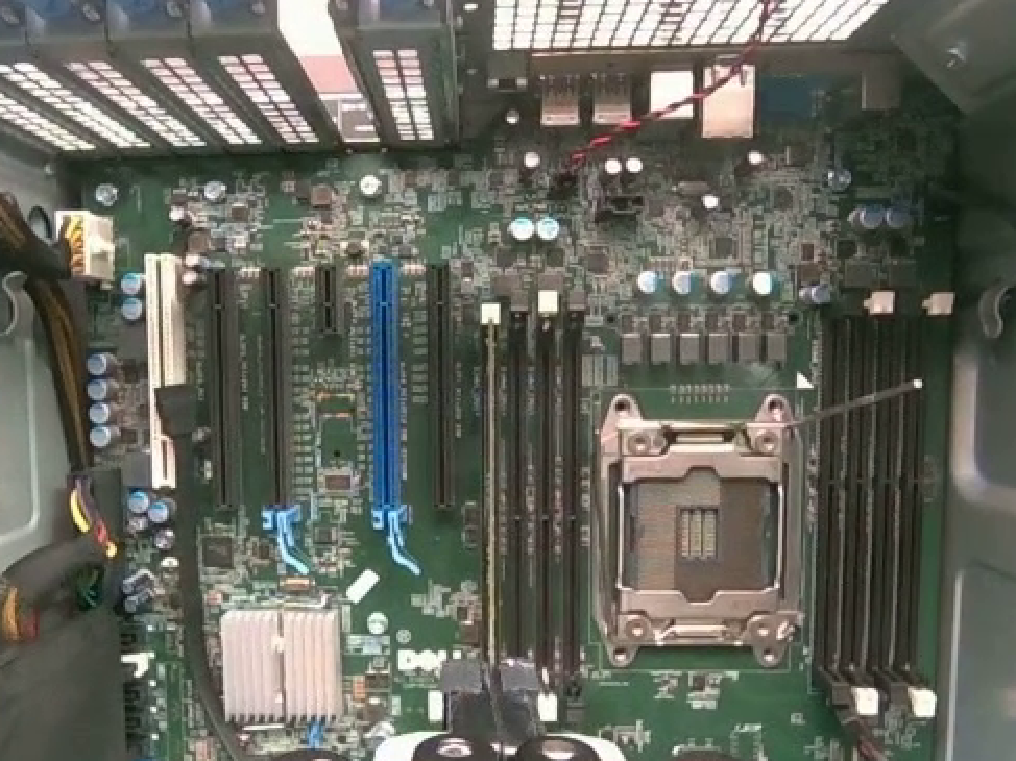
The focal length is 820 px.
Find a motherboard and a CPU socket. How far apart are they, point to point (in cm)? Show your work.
Motherboard: pixel (516, 380), depth: about 30.7 cm
CPU socket: pixel (697, 499), depth: about 30.7 cm
Offset across the image: about 8.1 cm
Depth offset = 30.7 - 30.7 = 0.0 cm
Straight-line distance = sqrt(offset across the image^2 + depth offset^2) = sqrt(8.1^2 + 0.0^2) = 8.1 cm
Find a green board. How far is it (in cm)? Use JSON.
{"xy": [299, 213], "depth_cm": 30.9}
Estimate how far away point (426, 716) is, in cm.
32.1
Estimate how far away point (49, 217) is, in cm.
30.3
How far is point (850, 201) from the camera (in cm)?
30.0
